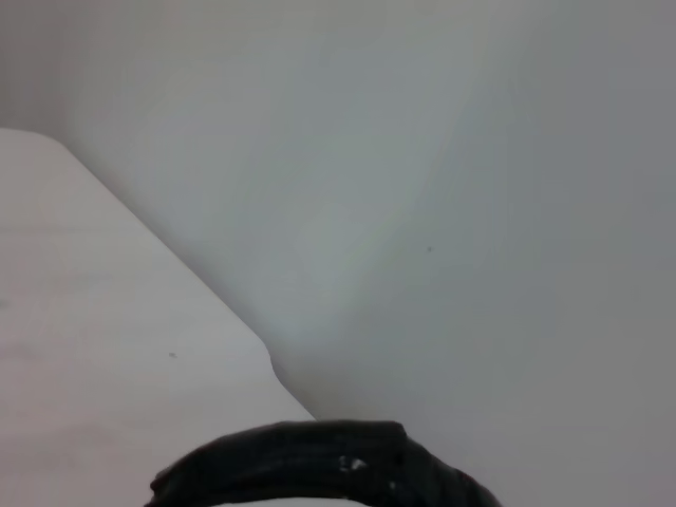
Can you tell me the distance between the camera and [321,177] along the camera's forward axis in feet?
1.70

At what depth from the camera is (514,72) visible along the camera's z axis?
41.6 cm

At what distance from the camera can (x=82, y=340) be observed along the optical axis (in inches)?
17.35

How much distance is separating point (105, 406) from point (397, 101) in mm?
287

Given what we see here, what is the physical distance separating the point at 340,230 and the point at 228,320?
132 mm

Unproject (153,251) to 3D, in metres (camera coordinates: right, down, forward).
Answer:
(-0.179, -0.003, 0.600)

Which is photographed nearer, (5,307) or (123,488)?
(123,488)

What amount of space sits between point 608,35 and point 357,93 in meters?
0.18

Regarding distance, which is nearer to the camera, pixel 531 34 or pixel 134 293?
pixel 531 34

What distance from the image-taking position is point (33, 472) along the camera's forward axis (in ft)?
1.08

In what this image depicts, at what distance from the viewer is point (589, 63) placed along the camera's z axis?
0.39m

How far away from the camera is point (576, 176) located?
399mm

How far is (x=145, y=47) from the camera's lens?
0.64m

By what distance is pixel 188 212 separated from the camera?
618mm

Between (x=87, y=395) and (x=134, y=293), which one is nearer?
(x=87, y=395)

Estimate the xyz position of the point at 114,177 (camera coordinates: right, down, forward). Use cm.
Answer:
(-24.6, -8.2, 68.7)

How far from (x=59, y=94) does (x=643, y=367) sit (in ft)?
2.19
